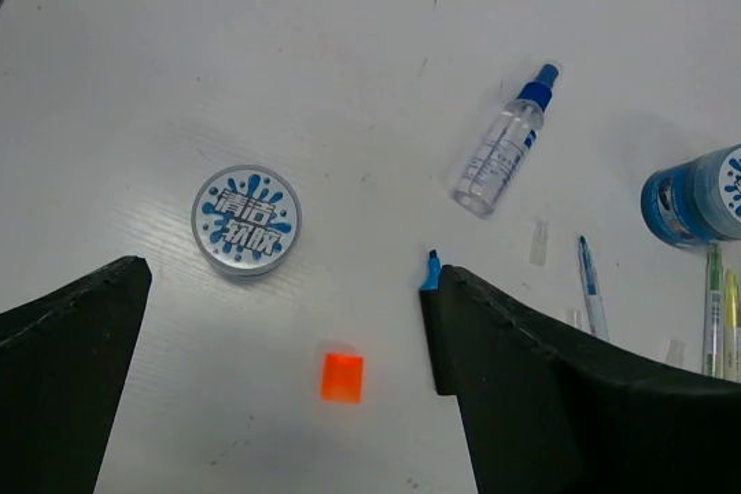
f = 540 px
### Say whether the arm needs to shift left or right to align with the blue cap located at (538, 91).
right

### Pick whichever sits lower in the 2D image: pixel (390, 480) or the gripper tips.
pixel (390, 480)

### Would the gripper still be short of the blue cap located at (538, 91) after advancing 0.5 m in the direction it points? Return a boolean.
false

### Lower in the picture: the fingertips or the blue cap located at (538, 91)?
the fingertips

